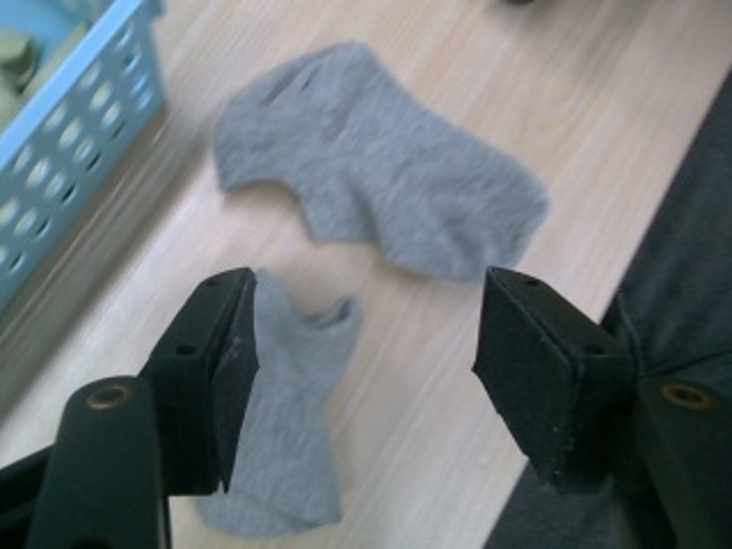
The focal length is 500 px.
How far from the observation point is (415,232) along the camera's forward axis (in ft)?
0.745

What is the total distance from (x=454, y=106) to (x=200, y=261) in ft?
0.450

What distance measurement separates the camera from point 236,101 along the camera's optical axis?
209 mm

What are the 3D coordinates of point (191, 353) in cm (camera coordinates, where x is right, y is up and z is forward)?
(-2.6, -1.2, 7.1)

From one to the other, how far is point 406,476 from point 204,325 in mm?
168

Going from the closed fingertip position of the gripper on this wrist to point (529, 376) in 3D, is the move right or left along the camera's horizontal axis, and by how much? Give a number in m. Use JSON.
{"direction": "right", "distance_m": 0.028}

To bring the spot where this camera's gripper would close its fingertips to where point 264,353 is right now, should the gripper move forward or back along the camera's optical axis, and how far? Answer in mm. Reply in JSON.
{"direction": "forward", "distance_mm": 88}

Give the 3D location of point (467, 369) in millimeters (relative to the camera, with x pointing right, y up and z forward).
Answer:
(45, -43, 229)

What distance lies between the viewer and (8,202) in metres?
0.134

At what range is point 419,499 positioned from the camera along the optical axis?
0.718 ft

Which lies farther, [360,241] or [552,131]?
[552,131]

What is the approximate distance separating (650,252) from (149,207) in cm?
34.6

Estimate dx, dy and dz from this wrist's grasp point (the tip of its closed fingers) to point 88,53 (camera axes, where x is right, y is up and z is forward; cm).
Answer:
(-6.8, 6.3, 0.3)

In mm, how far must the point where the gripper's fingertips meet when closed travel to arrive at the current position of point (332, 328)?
99

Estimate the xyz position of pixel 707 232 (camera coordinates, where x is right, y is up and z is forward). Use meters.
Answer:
(0.237, 0.029, 0.367)

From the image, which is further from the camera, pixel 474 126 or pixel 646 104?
pixel 646 104

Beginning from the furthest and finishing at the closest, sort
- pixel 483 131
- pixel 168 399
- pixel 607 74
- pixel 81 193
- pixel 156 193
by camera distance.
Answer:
pixel 607 74
pixel 483 131
pixel 156 193
pixel 81 193
pixel 168 399

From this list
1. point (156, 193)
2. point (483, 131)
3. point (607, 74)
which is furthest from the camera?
point (607, 74)

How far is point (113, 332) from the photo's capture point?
18.9cm

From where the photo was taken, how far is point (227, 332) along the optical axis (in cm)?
7.9

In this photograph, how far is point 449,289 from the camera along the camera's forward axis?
0.230m

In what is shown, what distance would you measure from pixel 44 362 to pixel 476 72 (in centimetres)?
22.8

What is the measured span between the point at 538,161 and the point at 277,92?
0.419 ft

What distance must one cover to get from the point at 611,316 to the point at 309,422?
0.295 metres

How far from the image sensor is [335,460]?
210 mm

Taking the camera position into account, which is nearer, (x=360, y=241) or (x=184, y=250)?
(x=184, y=250)

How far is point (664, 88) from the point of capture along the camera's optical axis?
26.9 cm
